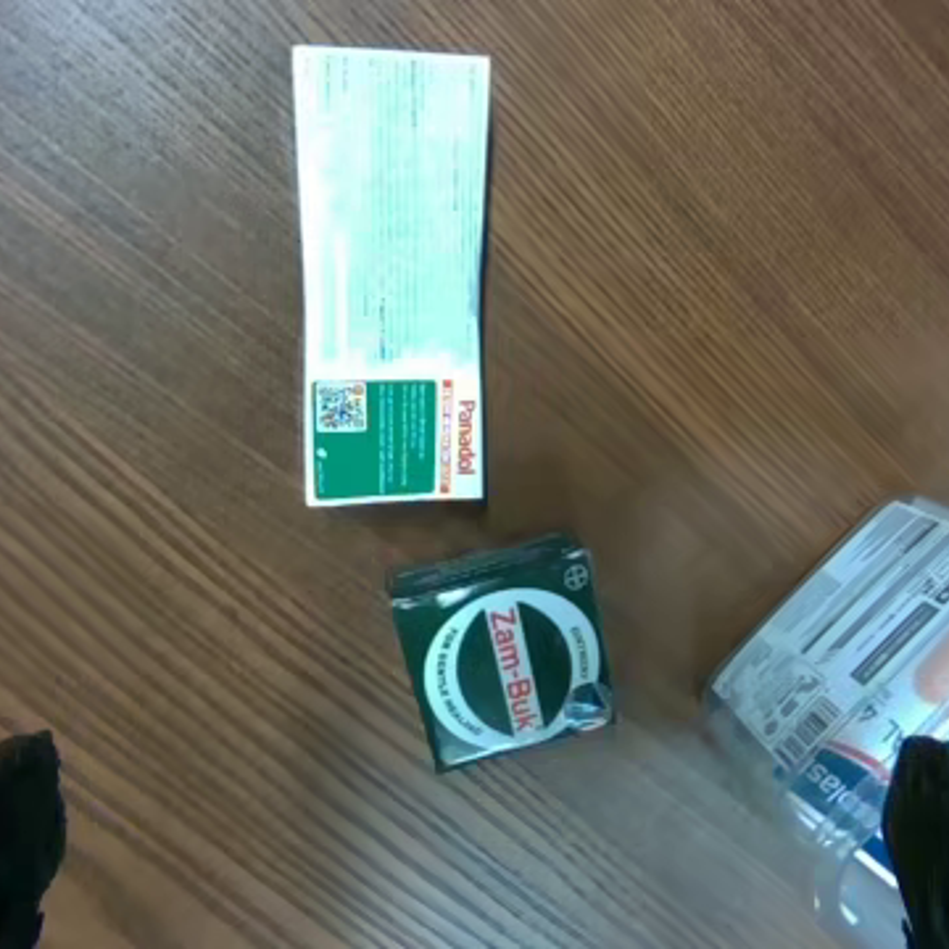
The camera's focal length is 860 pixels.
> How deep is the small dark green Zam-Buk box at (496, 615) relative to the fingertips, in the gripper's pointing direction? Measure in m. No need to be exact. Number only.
0.14
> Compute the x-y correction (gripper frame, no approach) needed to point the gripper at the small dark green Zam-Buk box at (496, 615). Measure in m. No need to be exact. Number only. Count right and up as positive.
[0.01, -0.08]
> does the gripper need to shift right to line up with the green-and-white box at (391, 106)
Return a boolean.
false
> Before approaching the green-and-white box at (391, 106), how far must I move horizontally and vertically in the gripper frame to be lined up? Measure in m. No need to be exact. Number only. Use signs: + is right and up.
[-0.02, 0.06]
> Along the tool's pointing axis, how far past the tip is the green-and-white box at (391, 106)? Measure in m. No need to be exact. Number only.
0.17
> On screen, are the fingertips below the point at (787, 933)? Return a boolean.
false
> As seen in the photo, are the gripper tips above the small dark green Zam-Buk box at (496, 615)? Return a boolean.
false
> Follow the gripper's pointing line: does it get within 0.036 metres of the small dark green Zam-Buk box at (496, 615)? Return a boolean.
false
